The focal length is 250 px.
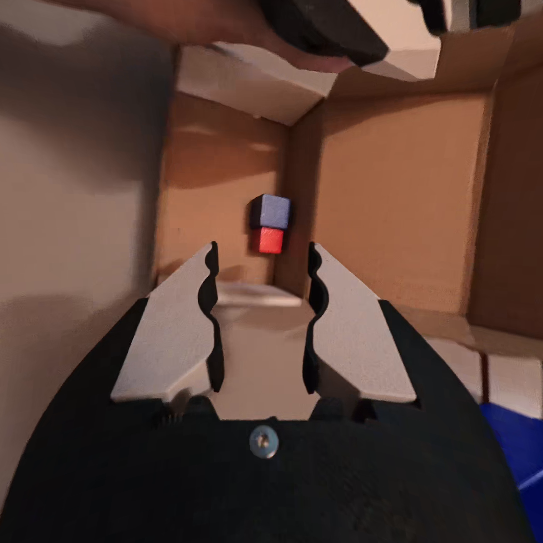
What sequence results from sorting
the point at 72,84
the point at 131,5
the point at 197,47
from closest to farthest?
the point at 131,5 < the point at 197,47 < the point at 72,84

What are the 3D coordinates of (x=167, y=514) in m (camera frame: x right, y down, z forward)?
(-0.017, 0.039, 0.041)

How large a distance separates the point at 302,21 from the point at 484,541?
0.430 ft

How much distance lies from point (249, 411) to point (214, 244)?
0.18 metres

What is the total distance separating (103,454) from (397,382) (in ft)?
0.23

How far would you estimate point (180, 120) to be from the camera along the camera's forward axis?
0.18 meters

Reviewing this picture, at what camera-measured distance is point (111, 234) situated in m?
0.18

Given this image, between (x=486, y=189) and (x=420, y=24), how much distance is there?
103mm

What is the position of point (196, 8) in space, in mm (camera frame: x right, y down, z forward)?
(-28, -96, 89)

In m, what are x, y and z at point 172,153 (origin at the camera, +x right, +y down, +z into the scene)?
(-0.076, -0.090, 0.187)

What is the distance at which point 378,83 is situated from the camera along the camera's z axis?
15.7 centimetres

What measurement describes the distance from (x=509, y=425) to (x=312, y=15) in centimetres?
50.0

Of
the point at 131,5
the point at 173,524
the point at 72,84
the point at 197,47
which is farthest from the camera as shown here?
the point at 72,84

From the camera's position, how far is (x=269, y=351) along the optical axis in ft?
0.80

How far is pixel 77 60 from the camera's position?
0.530 feet

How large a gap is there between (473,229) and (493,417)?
0.36m

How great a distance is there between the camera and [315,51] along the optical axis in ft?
0.31

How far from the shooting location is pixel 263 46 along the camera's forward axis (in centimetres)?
10.6

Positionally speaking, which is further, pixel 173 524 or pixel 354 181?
pixel 354 181

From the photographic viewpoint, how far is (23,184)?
0.16m

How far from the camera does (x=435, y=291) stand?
17.1cm

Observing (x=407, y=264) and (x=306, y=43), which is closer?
(x=306, y=43)
